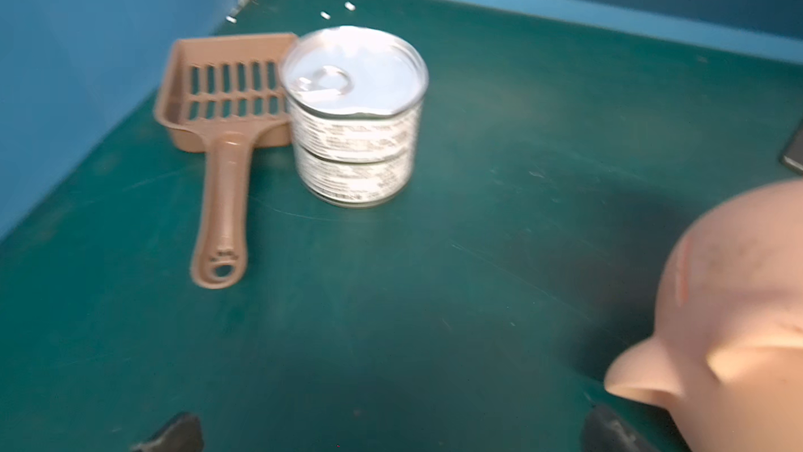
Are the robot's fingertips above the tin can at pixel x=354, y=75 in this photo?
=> No.
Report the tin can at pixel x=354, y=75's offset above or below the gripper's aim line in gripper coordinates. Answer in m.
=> Up: 0.046 m.
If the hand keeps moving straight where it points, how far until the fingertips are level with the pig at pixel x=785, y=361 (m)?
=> 0.010 m.
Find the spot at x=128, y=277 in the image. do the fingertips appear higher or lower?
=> Lower.
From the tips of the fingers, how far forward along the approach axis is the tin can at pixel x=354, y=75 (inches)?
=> 5.2 in.
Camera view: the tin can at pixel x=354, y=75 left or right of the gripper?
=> Left.
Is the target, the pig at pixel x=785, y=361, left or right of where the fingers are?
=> Right.
